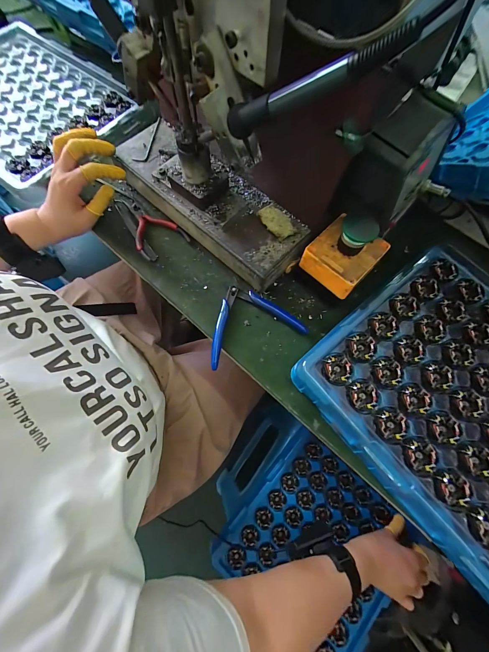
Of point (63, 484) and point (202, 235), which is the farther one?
point (202, 235)

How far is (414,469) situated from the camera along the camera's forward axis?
0.263 m

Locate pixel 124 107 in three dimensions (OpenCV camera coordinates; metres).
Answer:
(-0.207, -0.377, 0.458)

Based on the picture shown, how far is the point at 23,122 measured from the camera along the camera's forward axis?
457mm

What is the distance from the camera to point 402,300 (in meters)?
0.323

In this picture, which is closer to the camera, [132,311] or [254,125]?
[254,125]

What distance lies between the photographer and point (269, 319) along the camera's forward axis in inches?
13.63

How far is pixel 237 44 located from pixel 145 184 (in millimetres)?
230

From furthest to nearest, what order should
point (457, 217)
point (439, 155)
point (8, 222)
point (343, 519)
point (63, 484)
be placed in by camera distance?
point (343, 519) > point (457, 217) > point (8, 222) > point (439, 155) > point (63, 484)

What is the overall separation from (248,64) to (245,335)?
25.0cm

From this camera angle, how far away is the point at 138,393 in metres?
0.284

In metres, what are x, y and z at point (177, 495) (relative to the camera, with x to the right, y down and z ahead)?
(-0.117, 0.298, 0.466)

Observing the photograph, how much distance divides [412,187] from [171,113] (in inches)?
10.93

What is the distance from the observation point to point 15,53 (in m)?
0.537

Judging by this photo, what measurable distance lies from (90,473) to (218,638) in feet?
0.555

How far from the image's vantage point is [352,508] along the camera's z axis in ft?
1.649

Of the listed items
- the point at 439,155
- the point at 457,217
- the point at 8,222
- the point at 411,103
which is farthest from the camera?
the point at 457,217

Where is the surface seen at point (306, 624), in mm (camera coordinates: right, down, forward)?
(71, 342, 304)

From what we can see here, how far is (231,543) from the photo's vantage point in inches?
18.25

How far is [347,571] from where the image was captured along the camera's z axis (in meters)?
0.370

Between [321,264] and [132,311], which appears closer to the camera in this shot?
[321,264]

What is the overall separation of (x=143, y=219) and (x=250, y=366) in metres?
0.265

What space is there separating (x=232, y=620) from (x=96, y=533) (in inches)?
6.32
